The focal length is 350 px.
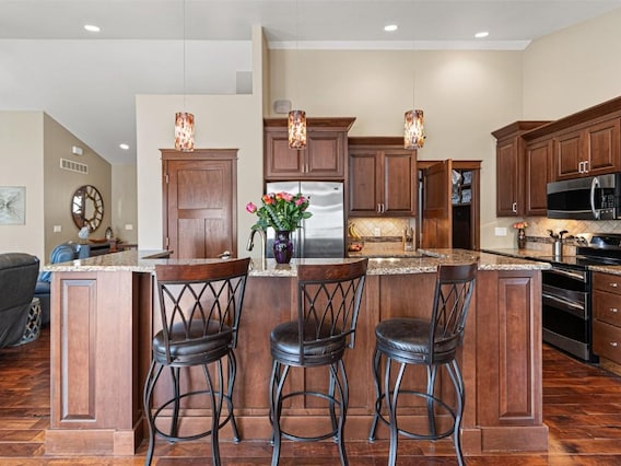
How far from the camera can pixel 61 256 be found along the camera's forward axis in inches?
179

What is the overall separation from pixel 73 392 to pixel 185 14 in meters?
4.02

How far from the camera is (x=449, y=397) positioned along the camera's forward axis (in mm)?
2165

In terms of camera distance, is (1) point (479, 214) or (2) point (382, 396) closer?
(2) point (382, 396)

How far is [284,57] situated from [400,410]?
4.45 m

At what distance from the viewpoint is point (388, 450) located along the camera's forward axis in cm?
205

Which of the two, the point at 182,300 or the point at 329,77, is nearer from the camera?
the point at 182,300

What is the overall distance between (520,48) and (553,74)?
2.24ft

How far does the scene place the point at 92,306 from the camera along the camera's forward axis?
6.43 feet

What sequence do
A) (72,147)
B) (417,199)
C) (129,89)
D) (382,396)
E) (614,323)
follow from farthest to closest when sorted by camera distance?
(72,147), (129,89), (417,199), (614,323), (382,396)

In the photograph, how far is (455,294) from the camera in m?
1.95

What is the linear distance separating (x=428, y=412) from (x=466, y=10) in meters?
4.30

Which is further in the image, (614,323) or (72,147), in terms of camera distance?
(72,147)

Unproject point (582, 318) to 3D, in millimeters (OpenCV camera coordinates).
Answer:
(2493, 790, 3318)

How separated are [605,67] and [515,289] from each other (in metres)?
3.50

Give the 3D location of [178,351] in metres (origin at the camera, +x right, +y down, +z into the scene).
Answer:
(-0.63, 0.57, 1.66)

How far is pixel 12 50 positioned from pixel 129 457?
5900 mm

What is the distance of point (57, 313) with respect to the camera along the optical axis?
6.37 ft

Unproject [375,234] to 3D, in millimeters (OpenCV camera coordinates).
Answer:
(918, 24, 5016)

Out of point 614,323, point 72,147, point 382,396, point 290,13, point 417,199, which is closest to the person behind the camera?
point 382,396

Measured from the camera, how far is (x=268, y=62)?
4.69 meters

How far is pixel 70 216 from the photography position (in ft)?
23.0

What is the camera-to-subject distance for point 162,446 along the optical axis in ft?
6.69
